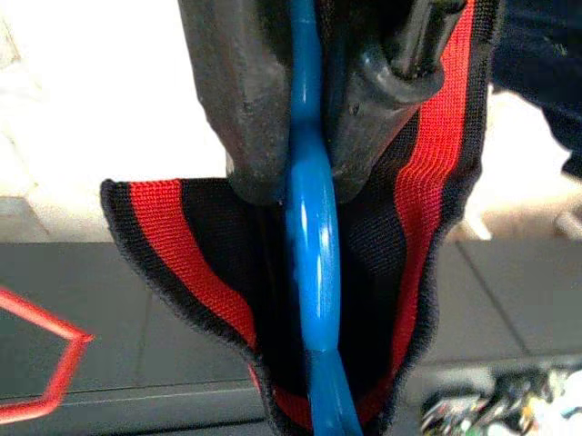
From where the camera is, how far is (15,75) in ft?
2.429

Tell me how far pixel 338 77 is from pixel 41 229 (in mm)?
1166

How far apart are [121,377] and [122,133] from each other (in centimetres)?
54.9

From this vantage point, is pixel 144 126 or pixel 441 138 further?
pixel 144 126

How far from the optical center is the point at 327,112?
0.231 ft

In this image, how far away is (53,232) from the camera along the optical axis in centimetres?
100.7

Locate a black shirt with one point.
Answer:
[413, 208]

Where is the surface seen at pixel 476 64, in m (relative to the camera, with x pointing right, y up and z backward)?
(0.046, 0.039, -0.089)

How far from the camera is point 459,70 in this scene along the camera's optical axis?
8.8 centimetres

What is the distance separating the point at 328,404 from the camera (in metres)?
0.080

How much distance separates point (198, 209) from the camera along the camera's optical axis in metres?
0.090

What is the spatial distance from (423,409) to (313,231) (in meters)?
0.914

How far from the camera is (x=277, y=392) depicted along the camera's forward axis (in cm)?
9.2

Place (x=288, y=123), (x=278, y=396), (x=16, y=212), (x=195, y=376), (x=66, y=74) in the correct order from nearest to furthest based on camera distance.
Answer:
(x=288, y=123)
(x=278, y=396)
(x=195, y=376)
(x=66, y=74)
(x=16, y=212)

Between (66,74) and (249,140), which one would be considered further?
(66,74)

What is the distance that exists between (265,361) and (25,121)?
96.0 centimetres

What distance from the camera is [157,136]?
2.857ft

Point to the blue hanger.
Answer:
(311, 299)

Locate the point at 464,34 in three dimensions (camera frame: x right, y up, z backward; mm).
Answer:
(40, 44, -83)
